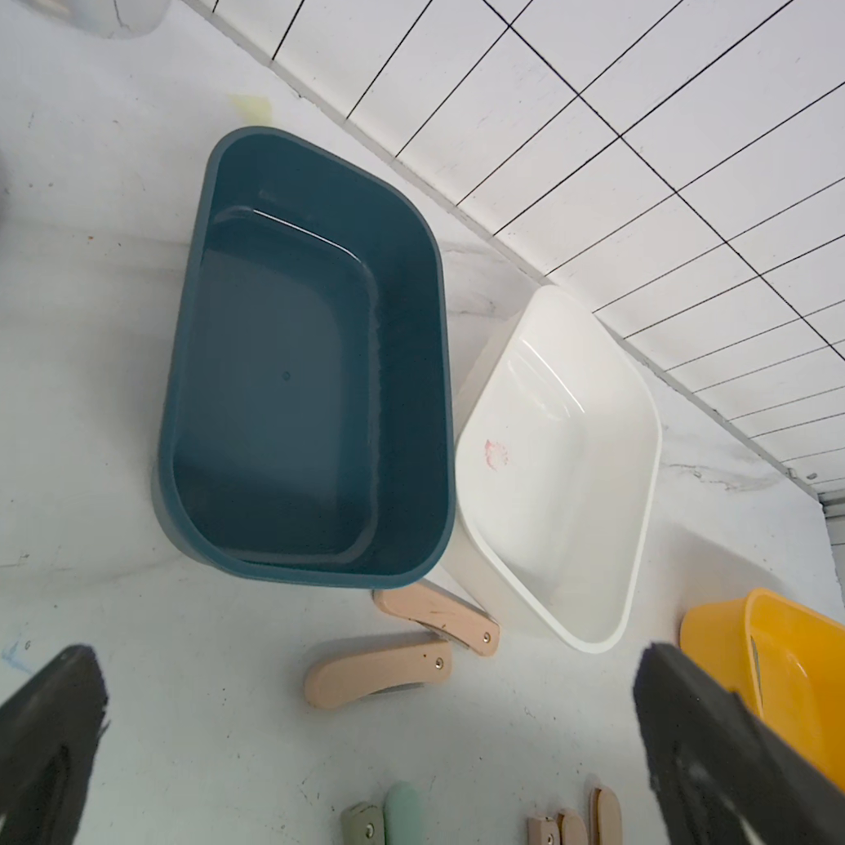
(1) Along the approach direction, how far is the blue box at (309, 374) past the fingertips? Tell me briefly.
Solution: 0.257m or so.
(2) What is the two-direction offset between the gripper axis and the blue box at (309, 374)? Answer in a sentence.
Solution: The gripper should go 0.030m to the left and 0.085m down.
